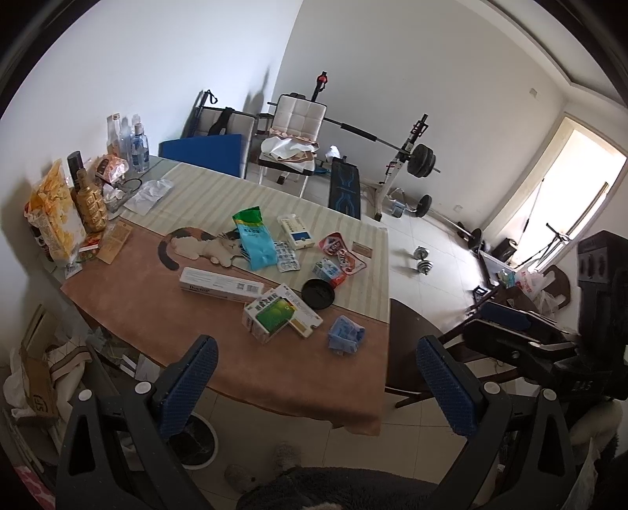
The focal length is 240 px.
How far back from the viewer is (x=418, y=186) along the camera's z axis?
242.3 centimetres

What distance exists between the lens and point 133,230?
0.574 m

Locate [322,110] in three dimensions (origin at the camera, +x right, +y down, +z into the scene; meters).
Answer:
(0.068, -1.214, 1.614)

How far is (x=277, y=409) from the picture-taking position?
0.451 m

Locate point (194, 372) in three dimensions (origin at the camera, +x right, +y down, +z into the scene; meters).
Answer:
(-0.051, 0.045, 0.086)

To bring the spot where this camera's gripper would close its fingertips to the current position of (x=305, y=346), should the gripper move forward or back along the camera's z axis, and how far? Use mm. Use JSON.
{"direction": "forward", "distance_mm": 412}

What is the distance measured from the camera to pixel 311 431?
0.987 metres

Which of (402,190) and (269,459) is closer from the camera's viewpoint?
(269,459)

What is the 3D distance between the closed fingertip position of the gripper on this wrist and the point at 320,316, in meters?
0.483

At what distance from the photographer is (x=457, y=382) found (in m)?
0.072

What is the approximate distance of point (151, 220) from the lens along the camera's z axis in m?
0.618

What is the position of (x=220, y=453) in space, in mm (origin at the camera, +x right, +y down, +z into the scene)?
(-430, 863, 792)

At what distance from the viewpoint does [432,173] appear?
7.411ft

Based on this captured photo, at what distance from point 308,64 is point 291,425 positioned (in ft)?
8.947

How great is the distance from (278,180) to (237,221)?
160.3 cm

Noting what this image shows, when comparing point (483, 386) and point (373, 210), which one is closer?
point (483, 386)

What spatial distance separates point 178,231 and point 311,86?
80.00 inches

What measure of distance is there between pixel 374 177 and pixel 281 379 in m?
2.428

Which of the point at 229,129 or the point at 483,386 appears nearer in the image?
the point at 483,386

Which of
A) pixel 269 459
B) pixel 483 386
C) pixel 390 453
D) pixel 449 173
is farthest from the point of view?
pixel 449 173

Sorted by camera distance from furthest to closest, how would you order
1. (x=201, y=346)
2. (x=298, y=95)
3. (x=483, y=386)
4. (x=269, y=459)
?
(x=298, y=95)
(x=269, y=459)
(x=201, y=346)
(x=483, y=386)

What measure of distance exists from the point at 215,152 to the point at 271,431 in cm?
141.2

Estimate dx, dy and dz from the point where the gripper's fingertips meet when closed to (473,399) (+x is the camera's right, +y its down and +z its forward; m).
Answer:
(0.056, 0.013, -0.069)

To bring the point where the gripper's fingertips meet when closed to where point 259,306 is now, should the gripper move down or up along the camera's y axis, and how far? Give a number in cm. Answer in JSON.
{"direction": "down", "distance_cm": 5.2}

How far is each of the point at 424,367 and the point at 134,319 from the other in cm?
58.5

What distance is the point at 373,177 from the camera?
245.6cm

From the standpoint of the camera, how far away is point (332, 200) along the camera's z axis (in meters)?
1.915
